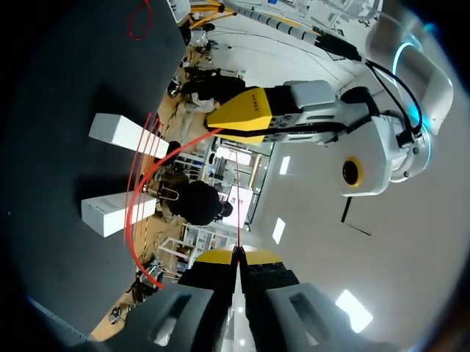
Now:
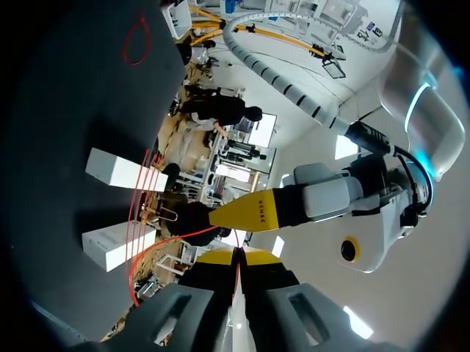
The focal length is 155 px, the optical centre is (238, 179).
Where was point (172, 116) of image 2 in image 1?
[172, 98]
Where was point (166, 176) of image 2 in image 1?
[167, 144]
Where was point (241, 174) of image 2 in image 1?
[243, 156]
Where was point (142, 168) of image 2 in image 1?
[144, 131]
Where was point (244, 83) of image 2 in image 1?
[244, 65]
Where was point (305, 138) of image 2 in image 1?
hidden
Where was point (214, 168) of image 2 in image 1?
[215, 147]
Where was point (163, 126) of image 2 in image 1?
[163, 104]
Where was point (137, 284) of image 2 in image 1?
[140, 268]
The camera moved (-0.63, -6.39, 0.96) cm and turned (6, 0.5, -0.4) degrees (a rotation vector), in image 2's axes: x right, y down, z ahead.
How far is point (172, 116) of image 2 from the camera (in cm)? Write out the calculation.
In image 1: (172, 98)
Lens distortion: too large to triangulate
Depth ≈ 189.1 cm
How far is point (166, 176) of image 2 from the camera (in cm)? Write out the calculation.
In image 1: (167, 144)
Lens distortion: too large to triangulate
Depth ≈ 49.4 cm
